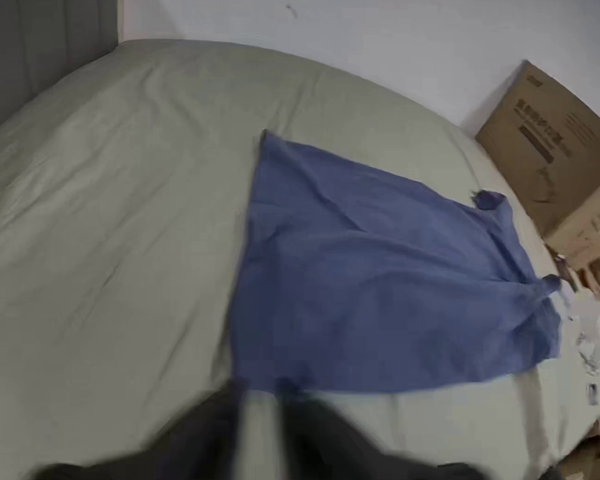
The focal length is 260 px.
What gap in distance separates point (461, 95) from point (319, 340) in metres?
1.21

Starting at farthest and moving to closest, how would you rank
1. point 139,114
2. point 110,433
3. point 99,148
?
point 139,114
point 99,148
point 110,433

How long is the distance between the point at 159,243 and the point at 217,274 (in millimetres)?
62

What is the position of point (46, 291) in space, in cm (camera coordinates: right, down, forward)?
(-21.1, 3.7, 14.8)

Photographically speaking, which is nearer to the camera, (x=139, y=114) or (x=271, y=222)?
(x=271, y=222)

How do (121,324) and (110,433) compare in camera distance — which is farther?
(121,324)

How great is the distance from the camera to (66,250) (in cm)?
17.5

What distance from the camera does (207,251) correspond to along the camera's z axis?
0.23 metres

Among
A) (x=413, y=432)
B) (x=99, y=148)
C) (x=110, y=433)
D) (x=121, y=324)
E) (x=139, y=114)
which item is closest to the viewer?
(x=110, y=433)

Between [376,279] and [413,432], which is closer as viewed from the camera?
[413,432]

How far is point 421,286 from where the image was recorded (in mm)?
287

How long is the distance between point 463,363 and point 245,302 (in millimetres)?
252

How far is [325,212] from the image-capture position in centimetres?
30.3

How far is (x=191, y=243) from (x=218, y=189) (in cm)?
7.8

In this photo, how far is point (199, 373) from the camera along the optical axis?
163 mm

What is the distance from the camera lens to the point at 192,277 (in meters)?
0.20

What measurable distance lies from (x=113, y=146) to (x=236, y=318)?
0.890 ft

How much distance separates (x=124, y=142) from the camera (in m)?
0.28

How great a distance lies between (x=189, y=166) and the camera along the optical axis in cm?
28.1

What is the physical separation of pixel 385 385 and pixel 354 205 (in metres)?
0.21

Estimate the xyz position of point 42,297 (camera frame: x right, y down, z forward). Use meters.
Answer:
(-0.214, 0.042, 0.144)

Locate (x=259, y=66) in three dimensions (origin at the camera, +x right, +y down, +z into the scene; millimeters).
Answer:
(-84, -444, 578)

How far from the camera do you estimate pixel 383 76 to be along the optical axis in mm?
880
